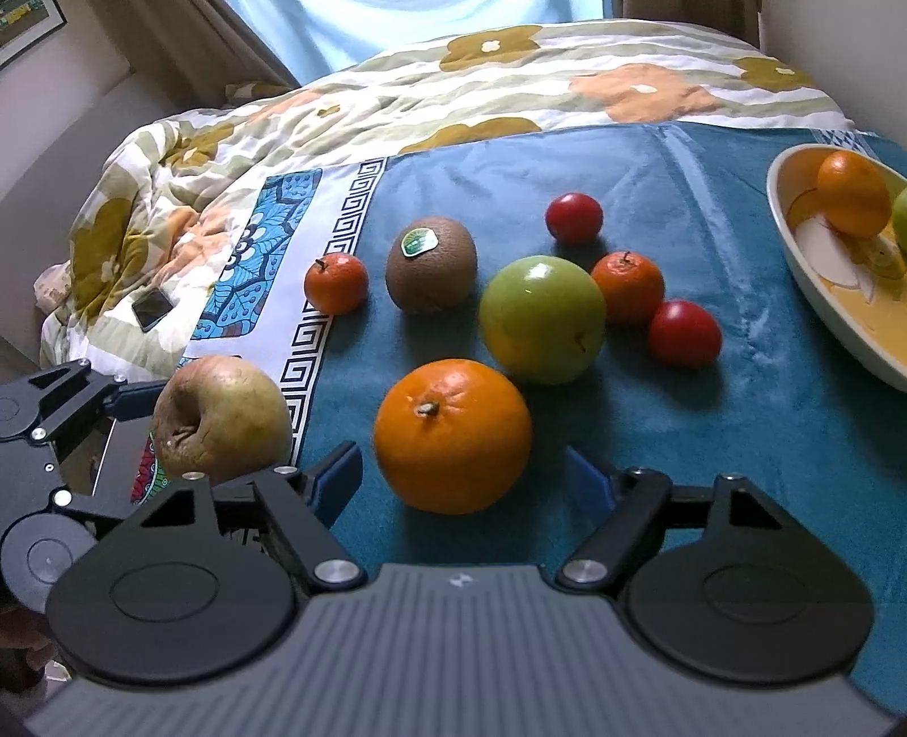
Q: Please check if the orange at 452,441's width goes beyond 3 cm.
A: Yes.
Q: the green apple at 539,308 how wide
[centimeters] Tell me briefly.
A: Somewhere near 5.2 cm.
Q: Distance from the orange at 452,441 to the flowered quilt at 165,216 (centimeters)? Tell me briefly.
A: Around 97.5 cm.
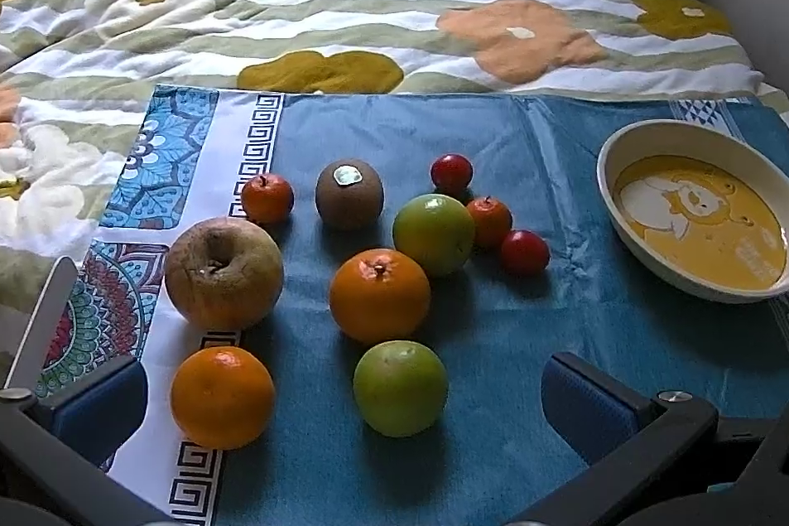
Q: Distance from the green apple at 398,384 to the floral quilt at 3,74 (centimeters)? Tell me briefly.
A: Around 102.9 cm.
